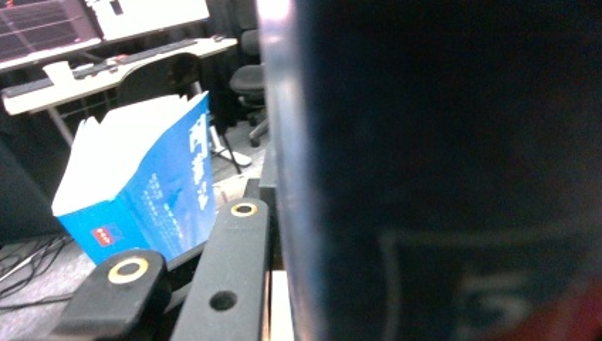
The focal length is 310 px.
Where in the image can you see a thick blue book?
(142,192)

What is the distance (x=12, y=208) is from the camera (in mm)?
1355

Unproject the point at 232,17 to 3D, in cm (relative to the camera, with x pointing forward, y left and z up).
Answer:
(219.6, 49.3, 109.6)

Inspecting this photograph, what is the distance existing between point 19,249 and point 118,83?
3.589ft

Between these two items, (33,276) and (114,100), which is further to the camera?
(114,100)

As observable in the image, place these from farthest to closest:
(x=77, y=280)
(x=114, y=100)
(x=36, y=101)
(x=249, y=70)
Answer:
1. (x=249, y=70)
2. (x=114, y=100)
3. (x=77, y=280)
4. (x=36, y=101)

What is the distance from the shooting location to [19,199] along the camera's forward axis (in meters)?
1.33

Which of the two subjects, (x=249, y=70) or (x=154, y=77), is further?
(x=249, y=70)

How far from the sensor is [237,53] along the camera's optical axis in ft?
7.43

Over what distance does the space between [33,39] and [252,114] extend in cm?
133.4

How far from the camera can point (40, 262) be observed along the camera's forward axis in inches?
59.31

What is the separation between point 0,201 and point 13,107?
47.9 centimetres

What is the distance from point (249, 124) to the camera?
8.178 feet

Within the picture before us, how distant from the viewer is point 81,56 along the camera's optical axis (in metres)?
1.50

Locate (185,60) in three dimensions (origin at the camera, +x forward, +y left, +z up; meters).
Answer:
(1.574, 0.593, 0.566)

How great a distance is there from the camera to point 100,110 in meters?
1.69

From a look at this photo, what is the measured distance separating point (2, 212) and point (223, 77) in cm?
140.0

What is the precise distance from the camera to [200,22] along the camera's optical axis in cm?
200.6
